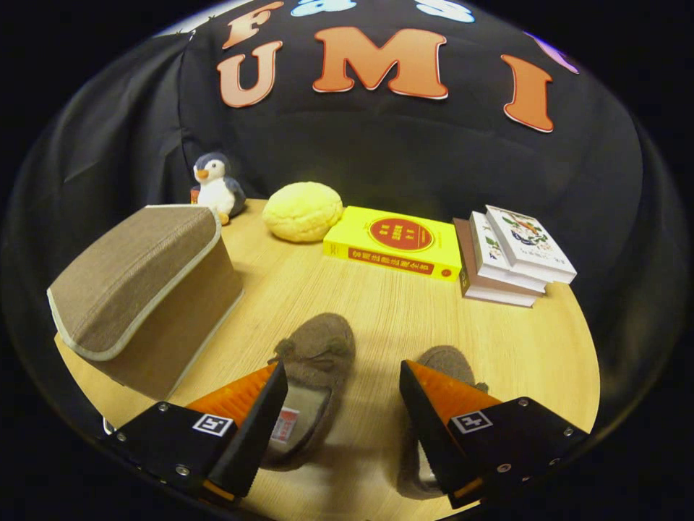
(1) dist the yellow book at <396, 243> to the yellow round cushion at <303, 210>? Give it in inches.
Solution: 7.9 in
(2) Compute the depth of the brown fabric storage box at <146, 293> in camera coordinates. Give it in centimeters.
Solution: 18.5 cm
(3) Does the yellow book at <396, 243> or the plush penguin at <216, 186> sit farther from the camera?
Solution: The plush penguin
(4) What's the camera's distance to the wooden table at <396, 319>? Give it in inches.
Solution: 13.6 in
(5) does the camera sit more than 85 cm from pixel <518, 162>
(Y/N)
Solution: N
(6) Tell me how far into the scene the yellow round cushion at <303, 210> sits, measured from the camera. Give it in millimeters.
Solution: 463 mm
